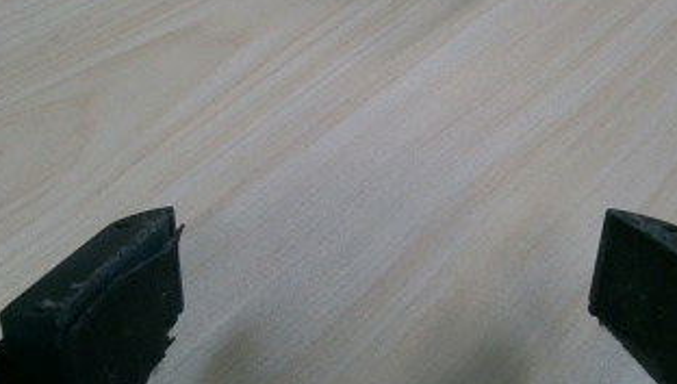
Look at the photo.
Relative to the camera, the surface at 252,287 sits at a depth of 12.2 cm.
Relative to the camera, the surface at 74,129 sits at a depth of 14.9 cm.
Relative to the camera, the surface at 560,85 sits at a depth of 15.6 cm.
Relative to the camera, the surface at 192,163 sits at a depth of 14.2 cm.
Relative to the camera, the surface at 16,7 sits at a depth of 17.9 cm.
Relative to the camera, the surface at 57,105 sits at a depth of 15.4 cm.
